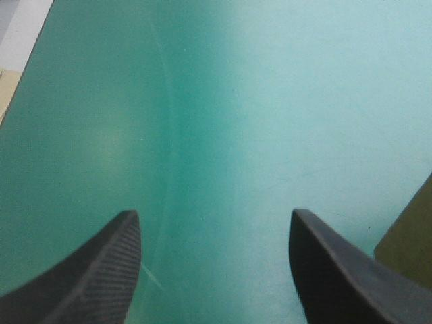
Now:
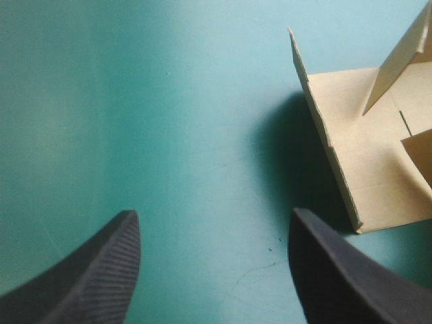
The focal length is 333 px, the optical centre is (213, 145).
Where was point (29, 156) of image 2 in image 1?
[111, 160]
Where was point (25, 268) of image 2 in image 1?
hidden
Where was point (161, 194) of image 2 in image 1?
[228, 203]
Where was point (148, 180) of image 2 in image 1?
[216, 189]
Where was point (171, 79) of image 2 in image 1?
[240, 94]
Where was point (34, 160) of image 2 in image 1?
[116, 164]
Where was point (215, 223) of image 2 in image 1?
[281, 236]
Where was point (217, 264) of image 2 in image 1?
[282, 278]
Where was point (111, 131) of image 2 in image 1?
[183, 141]
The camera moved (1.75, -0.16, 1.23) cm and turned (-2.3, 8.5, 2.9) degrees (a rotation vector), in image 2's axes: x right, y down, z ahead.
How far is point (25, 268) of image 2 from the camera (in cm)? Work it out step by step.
In image 1: hidden, so can't triangulate
Depth by eye ~ 27.6 cm
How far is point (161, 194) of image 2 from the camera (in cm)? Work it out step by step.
In image 1: (228, 203)
Lens distortion: small
With the camera's turn undone = (228, 203) rotated by (2.3, -8.5, -2.9) degrees = (181, 190)
Parallax in x = 181 - 161 = 20 px
Pixels from centre = 181 - 213 = -32 px
Depth = (focal length * move right - pixels from centre * move ahead) / parallax = (333 * 1.75 - (-32) * 1.23) / 20 = (582.75 - (-39.36)) / 20 = 622.11 / 20 = 31.1 cm
